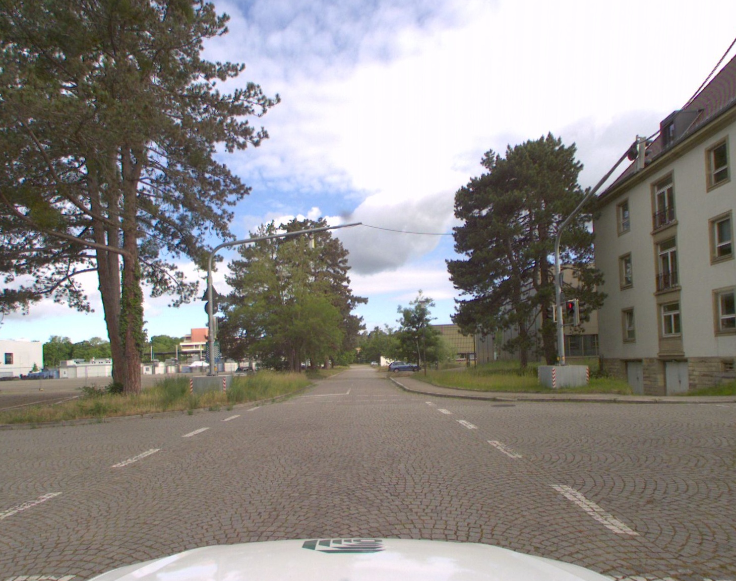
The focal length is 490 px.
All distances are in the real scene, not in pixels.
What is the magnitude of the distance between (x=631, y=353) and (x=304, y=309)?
2828cm

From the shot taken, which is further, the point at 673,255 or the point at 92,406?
the point at 673,255

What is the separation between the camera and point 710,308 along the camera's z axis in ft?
83.5

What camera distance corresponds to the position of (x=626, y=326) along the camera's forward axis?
1303 inches

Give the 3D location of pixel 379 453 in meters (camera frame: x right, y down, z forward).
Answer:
(0.16, 2.56, 7.55)

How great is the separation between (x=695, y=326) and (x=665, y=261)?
15.7 ft

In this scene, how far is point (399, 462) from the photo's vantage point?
684cm

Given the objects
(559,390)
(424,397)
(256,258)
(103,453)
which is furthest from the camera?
(256,258)

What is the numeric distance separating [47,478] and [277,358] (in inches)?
1868

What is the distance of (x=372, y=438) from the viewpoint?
9.17 metres

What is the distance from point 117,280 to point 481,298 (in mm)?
25914

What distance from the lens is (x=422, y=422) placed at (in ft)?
37.0

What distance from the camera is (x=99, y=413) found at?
14334 millimetres

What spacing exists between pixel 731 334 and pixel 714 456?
2046 centimetres

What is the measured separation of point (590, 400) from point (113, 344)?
18428mm

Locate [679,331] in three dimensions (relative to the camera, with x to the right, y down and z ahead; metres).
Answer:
(18.11, 2.54, 29.92)

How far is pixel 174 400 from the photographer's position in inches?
653

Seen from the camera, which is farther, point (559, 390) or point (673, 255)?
point (673, 255)

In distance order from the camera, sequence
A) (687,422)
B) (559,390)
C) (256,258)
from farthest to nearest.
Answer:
(256,258), (559,390), (687,422)

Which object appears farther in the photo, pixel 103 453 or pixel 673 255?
pixel 673 255

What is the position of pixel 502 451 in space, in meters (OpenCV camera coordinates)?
(2.04, 2.47, 7.45)

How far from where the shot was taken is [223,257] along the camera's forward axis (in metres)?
27.0

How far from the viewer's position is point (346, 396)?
21536 millimetres
